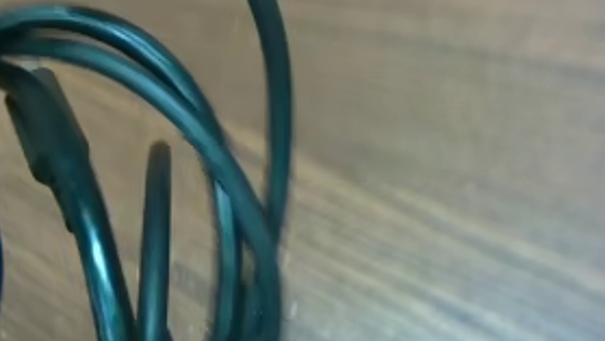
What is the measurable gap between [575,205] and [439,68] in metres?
0.08

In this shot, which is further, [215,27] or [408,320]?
[215,27]

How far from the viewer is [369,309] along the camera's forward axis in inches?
10.97

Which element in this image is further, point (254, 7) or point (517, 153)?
point (254, 7)

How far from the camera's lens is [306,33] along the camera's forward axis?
0.36 m

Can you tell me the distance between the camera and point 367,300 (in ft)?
0.92

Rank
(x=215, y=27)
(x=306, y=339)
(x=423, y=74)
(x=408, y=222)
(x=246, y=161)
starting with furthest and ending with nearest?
1. (x=215, y=27)
2. (x=423, y=74)
3. (x=246, y=161)
4. (x=408, y=222)
5. (x=306, y=339)

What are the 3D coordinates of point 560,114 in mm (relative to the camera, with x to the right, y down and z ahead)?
(105, -24, 322)

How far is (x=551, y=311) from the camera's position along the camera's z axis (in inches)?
10.84

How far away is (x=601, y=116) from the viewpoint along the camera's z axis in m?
0.32

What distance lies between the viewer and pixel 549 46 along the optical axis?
343 mm

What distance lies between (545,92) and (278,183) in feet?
0.40

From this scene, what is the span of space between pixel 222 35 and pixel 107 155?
3.49 inches

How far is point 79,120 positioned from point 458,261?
0.18m

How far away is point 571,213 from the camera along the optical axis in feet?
0.97

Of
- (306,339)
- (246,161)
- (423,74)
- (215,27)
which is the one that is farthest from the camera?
(215,27)

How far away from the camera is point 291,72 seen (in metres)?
0.35

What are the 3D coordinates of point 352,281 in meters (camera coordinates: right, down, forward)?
(0.018, 0.043, 0.285)

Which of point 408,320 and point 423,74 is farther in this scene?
point 423,74

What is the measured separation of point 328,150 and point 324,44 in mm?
64

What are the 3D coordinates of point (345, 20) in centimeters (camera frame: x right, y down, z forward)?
(2.0, -7.5, 36.1)

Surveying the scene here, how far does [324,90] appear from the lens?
1.110 ft

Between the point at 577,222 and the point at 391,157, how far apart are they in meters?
0.07
